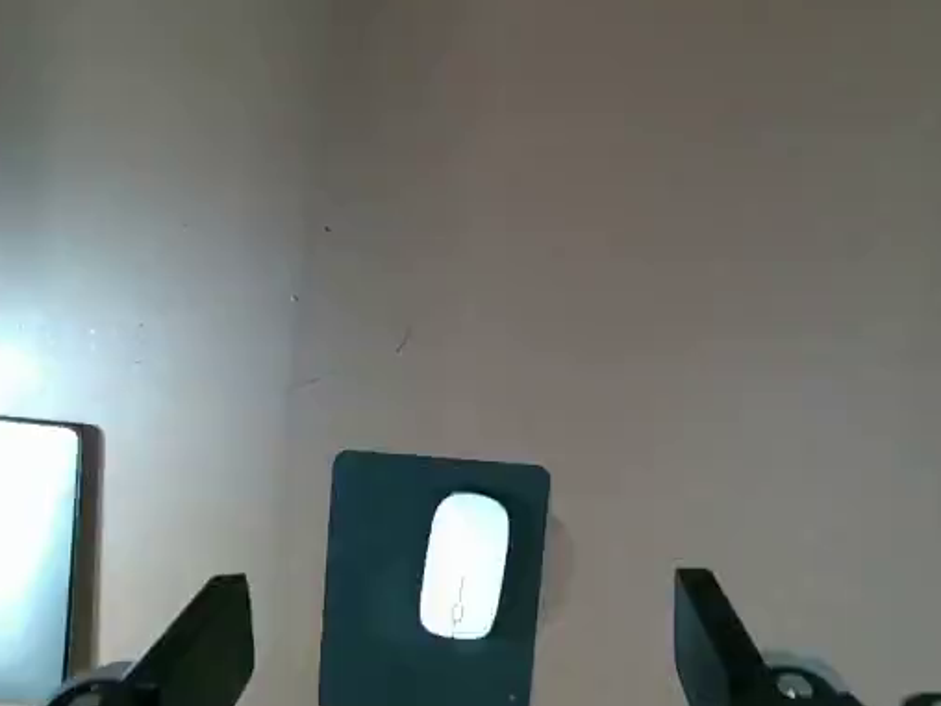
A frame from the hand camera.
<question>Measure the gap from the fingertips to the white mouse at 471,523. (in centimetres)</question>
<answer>37.3 centimetres</answer>
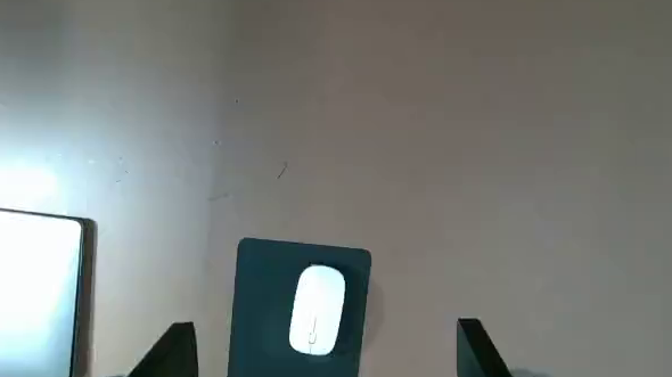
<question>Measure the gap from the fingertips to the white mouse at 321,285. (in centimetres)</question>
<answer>37.2 centimetres</answer>
